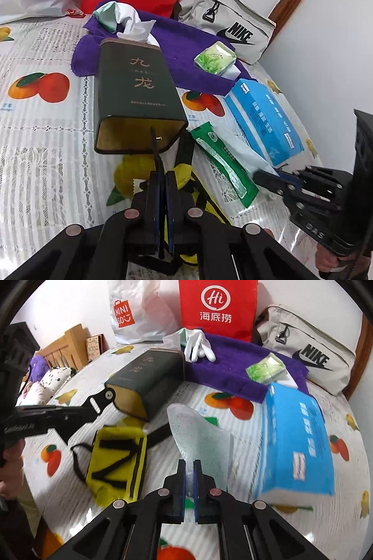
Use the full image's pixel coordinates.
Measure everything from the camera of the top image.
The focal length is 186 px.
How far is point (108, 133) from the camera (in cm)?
15.3
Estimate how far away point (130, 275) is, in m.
0.12
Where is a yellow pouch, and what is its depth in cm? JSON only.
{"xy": [183, 172], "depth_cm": 17.5}
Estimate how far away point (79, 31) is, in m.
0.29
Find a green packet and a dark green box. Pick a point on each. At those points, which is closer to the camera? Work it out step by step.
Green packet: pixel (221, 161), depth ~ 22.6 cm
Dark green box: pixel (138, 94), depth ~ 15.6 cm
Comparison: 15.6 < 22.6
Answer: dark green box
